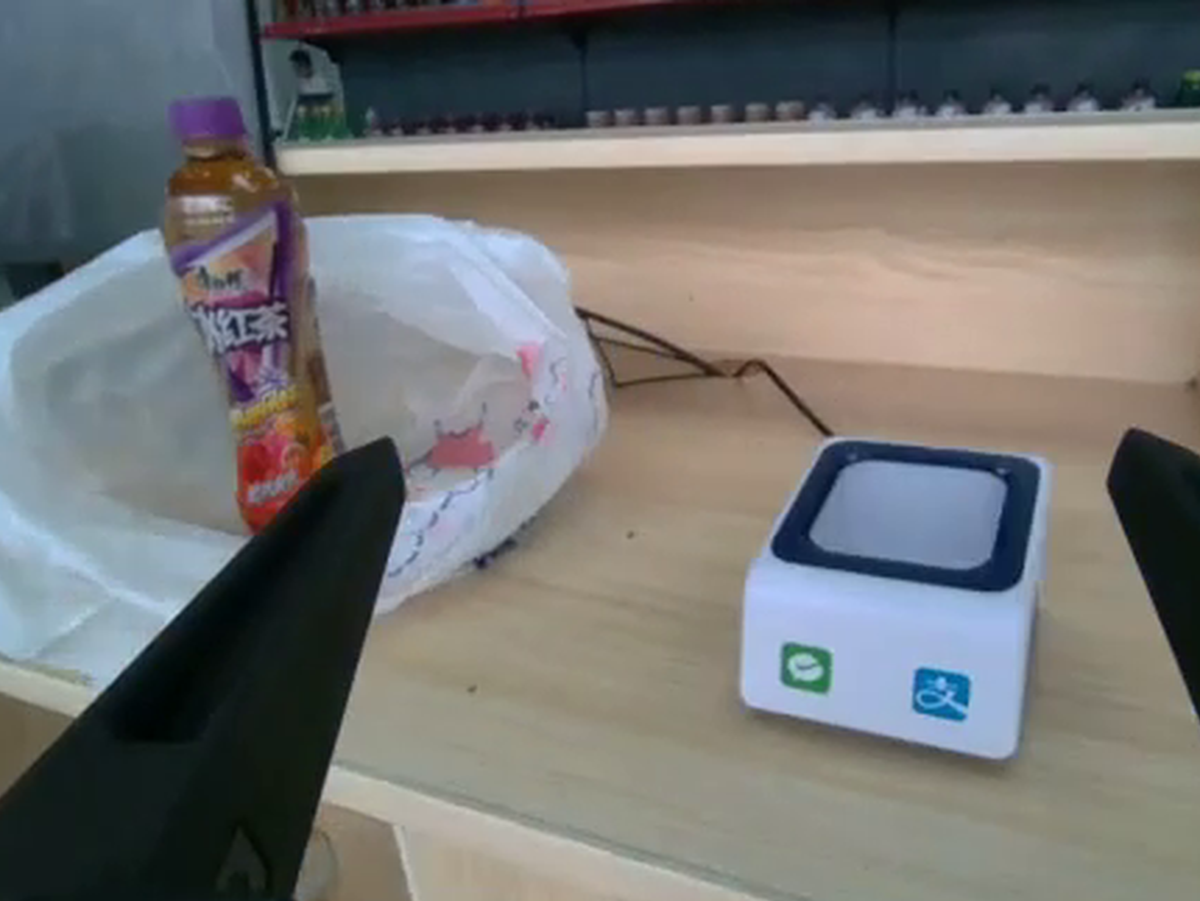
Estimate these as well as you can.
[request] need width of the white barcode scanner
I need it in centimetres. Just the number.
[reply] 9.2
[request] Report the depth value at the white barcode scanner. I need it in centimetres. Just the number.
[reply] 28.7
